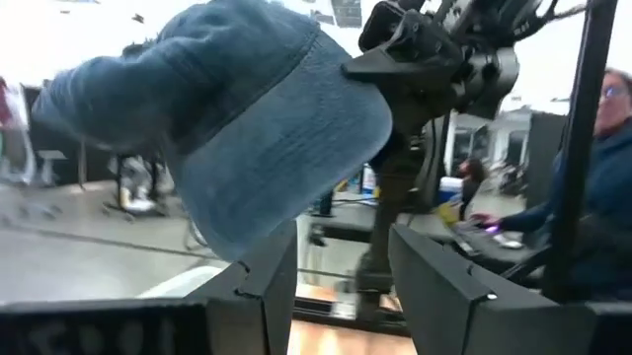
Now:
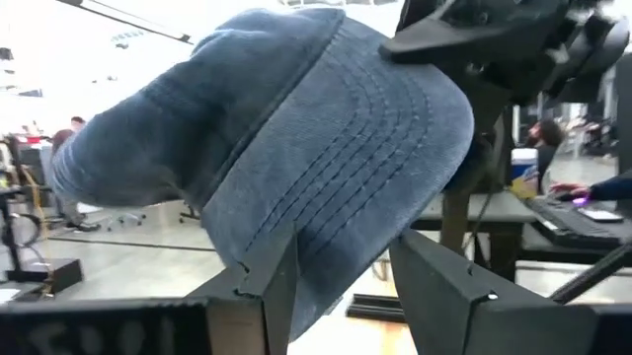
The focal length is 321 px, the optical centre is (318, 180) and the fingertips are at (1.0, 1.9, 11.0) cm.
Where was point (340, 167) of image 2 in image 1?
[306, 140]
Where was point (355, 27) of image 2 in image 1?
[327, 42]
